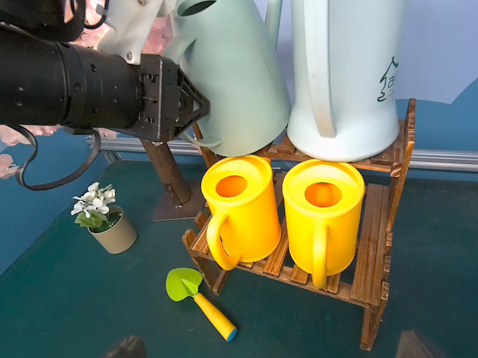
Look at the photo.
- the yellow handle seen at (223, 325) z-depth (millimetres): 466
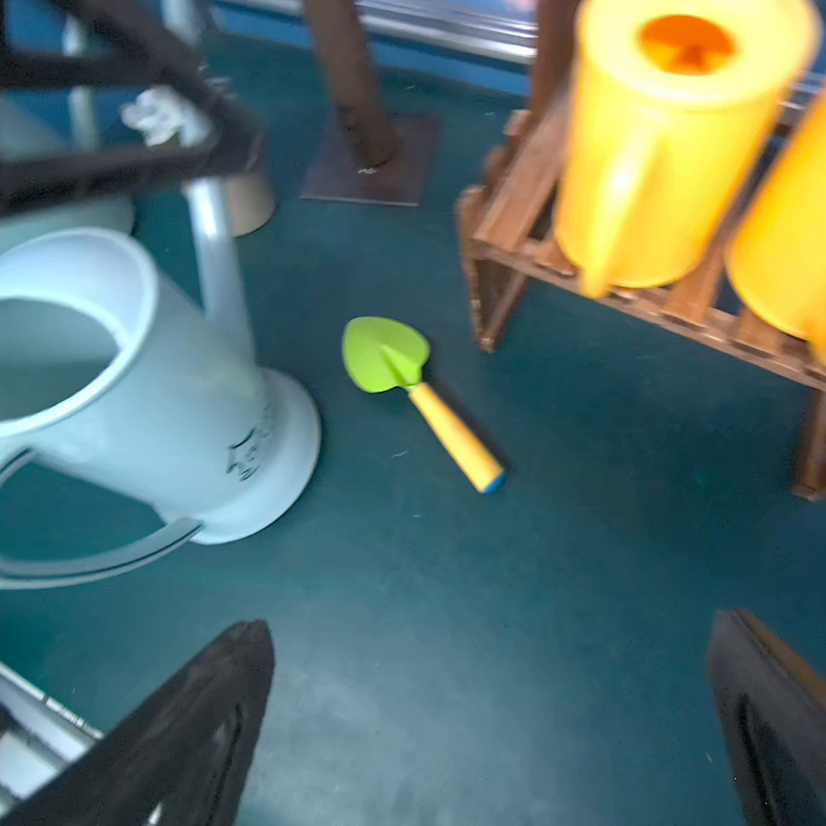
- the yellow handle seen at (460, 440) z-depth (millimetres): 385
